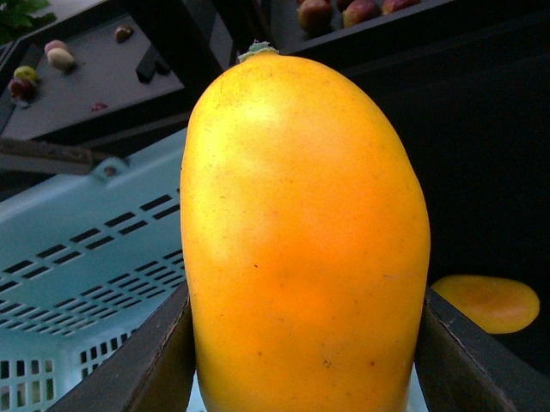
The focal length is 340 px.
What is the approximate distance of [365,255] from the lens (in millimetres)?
67

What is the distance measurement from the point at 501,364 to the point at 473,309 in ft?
1.124

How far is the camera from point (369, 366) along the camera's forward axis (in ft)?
0.230

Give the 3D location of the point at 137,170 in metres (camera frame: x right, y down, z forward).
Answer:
(-0.083, -0.024, 0.204)

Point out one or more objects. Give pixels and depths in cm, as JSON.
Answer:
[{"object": "smooth yellow-orange oval mango", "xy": [300, 239], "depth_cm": 6.5}]

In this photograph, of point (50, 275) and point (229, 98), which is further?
point (50, 275)

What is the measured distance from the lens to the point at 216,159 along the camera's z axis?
0.070 meters

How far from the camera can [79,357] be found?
0.371 m

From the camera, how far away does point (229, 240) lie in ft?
0.219

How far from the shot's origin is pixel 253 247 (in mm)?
66

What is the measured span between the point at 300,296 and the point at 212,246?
2.0cm

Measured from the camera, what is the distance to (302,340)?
66mm

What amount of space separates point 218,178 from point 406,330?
0.170 feet

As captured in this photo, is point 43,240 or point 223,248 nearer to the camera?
point 223,248

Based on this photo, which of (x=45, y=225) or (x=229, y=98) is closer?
(x=229, y=98)

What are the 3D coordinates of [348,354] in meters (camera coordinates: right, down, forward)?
(0.015, 0.029, 0.068)

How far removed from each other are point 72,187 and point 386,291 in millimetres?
192

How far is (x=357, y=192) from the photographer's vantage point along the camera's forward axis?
0.219ft
